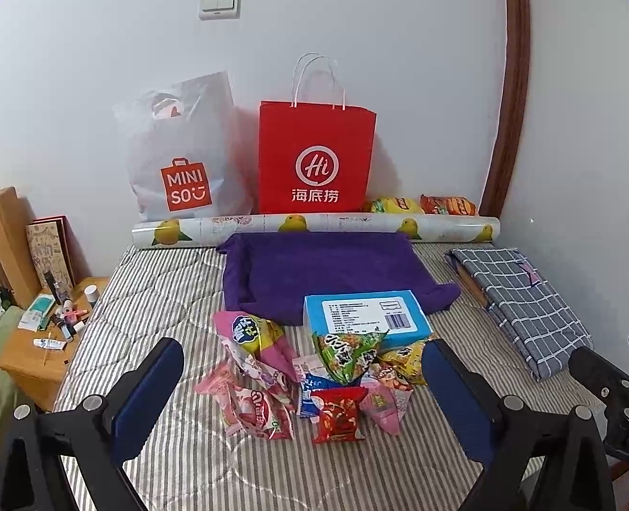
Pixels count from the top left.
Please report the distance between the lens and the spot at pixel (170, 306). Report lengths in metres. 0.416 m
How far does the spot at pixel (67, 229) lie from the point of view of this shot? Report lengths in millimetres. 610 mm
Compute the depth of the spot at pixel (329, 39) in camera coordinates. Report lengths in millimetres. 516 mm
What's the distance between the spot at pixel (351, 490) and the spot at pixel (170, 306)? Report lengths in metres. 0.365 m
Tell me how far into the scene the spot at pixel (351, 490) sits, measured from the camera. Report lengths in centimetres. 22.1 cm
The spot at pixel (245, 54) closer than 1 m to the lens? Yes
